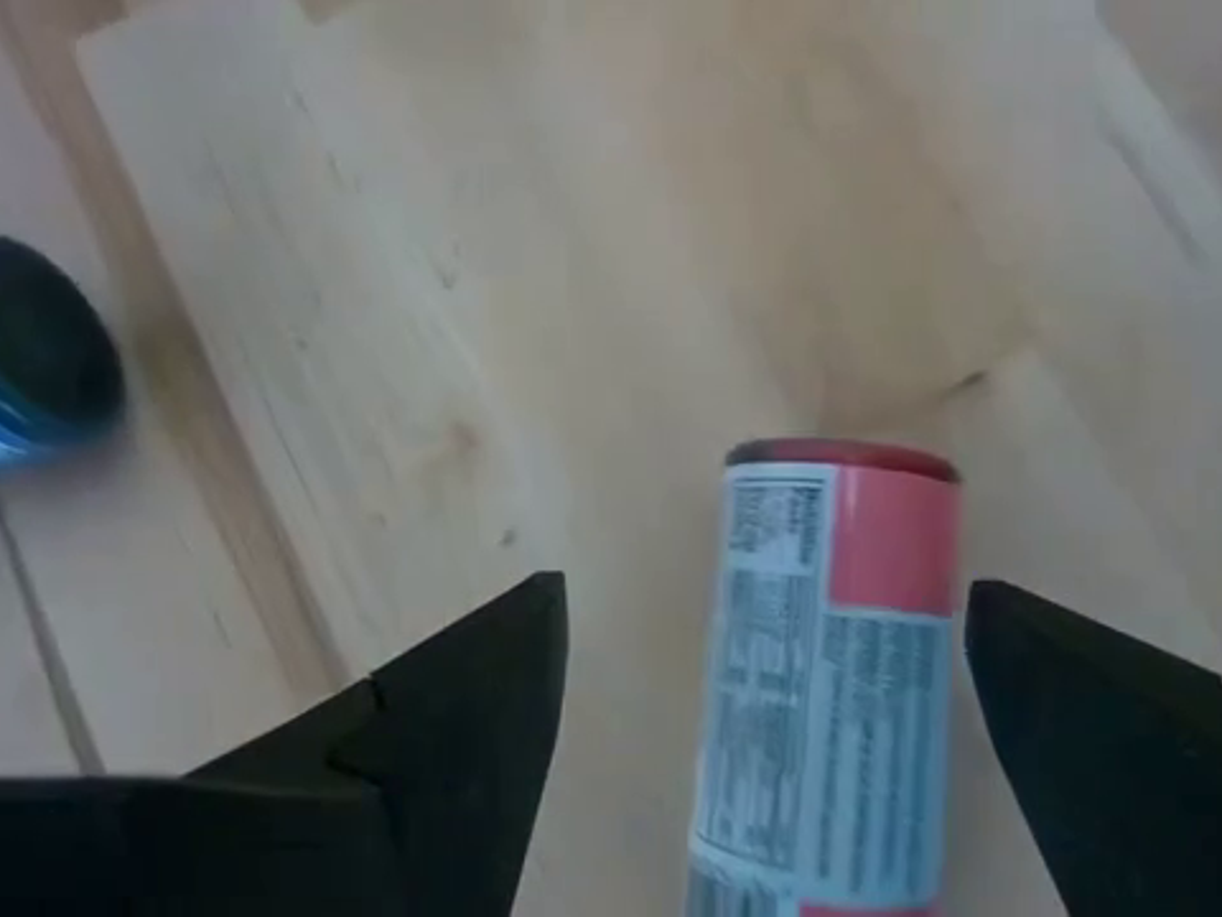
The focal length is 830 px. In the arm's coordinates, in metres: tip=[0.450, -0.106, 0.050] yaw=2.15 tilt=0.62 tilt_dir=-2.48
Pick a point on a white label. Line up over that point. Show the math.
White label: pixel (836, 668)
Going straight down, the gripper lands at: (771, 609)
Error right in the picture: about 0.008 m
Error up in the picture: about -0.008 m
Picture right, in the arm's axes = (cos(yaw), sin(yaw)) = (cos(2.15), sin(2.15)) = (-0.547, 0.837)
Picture up, in the arm's axes = (-sin(yaw), cos(yaw)) = (-0.837, -0.547)
Move = error right * picture right + error up * picture up = 0.008 * (-0.547, 0.837) + (-0.008) * (-0.837, -0.547) = (0.002, 0.011) m
Target = tip + move = (0.450, -0.106) + (0.002, 0.011) = (0.452, -0.095) m
Length of the move = sqrt(0.002^2 + 0.011^2) = 0.011 m
Lined up before the move (within 0.02 m)? 0.011 < 0.02, so yes
